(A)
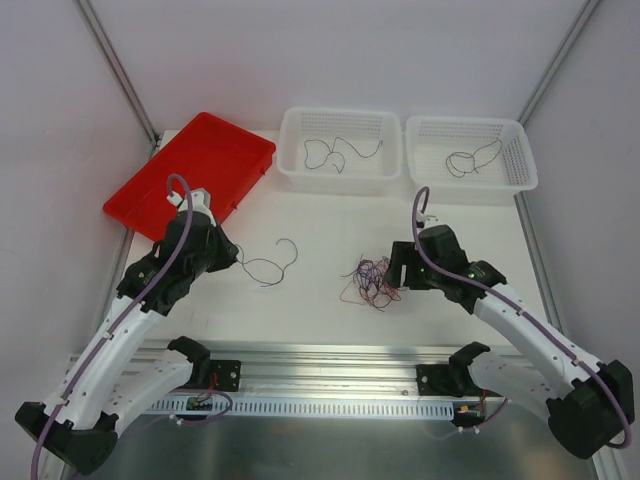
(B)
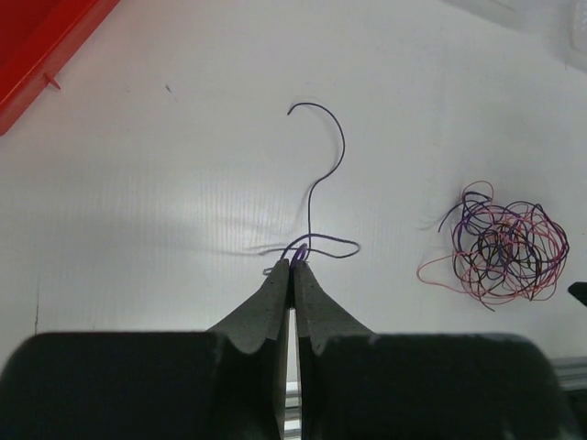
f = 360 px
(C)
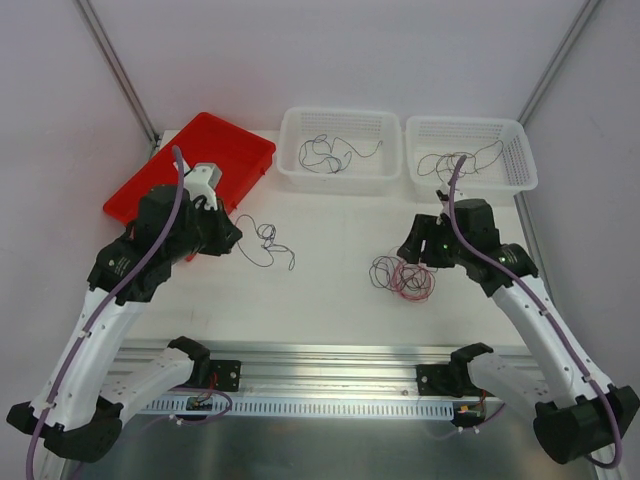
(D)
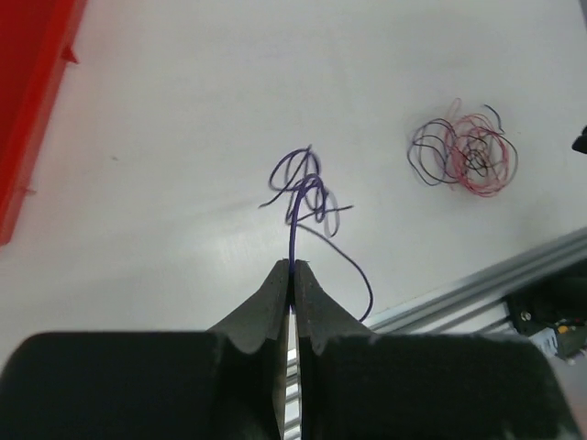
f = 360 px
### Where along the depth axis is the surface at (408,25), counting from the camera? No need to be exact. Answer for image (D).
20 inches

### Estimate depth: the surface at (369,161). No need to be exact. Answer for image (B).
15 inches

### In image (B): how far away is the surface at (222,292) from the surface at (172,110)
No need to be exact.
7 inches

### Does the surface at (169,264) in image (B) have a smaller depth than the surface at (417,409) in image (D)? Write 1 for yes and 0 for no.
0

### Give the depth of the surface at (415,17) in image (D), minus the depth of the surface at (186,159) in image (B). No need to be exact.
7 inches

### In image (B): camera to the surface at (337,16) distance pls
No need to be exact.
14 inches

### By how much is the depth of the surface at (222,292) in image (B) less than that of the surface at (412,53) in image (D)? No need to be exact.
7 inches

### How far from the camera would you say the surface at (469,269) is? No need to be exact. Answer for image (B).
17 inches

